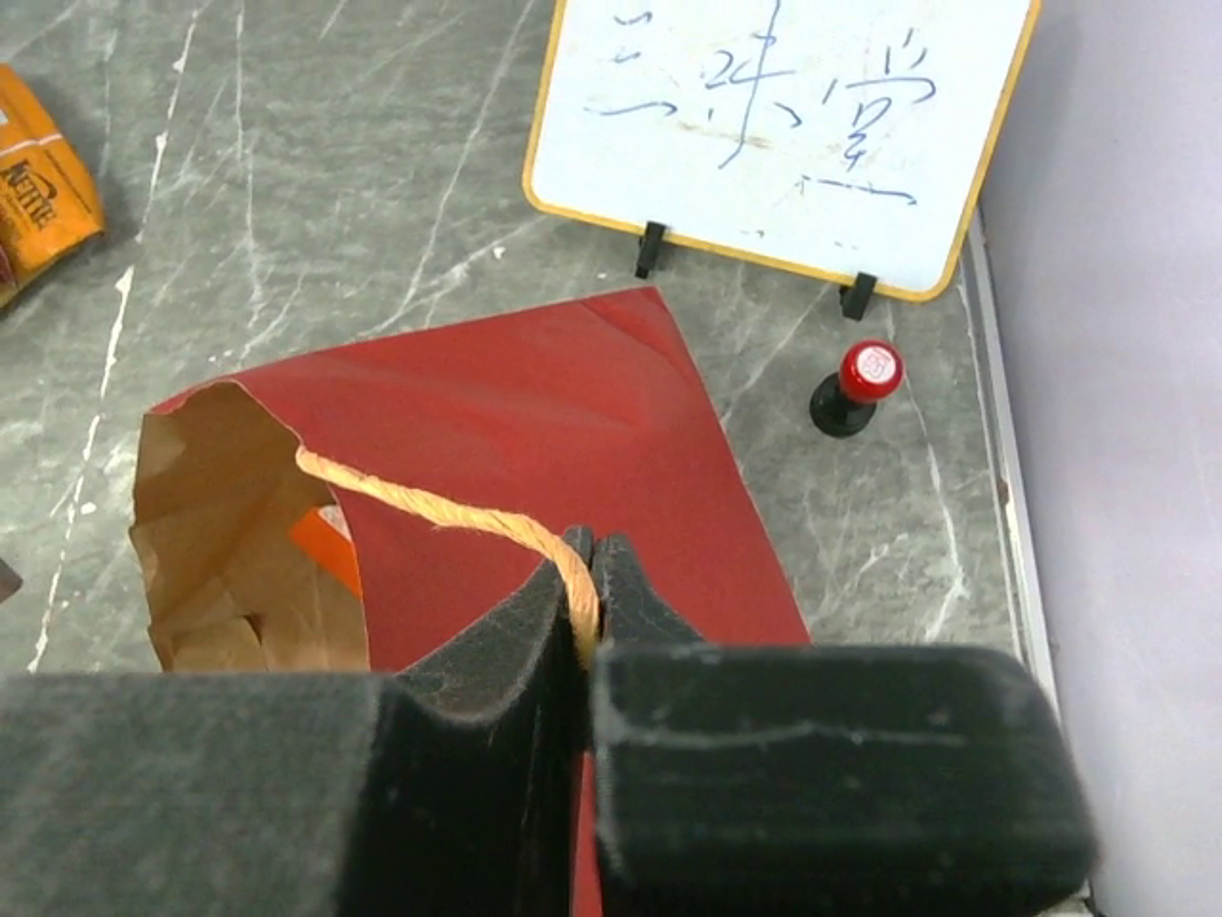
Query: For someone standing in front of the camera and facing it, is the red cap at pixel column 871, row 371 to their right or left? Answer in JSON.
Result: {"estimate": "left"}
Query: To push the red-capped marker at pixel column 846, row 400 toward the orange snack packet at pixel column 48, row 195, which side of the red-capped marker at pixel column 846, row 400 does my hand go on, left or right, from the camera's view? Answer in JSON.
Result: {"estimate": "right"}
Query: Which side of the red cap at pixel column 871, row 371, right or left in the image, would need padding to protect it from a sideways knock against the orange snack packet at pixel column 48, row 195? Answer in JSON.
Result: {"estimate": "left"}
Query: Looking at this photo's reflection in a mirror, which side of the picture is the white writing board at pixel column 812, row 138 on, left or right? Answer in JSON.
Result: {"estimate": "left"}
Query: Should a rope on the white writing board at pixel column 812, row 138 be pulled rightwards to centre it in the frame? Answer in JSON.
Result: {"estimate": "no"}
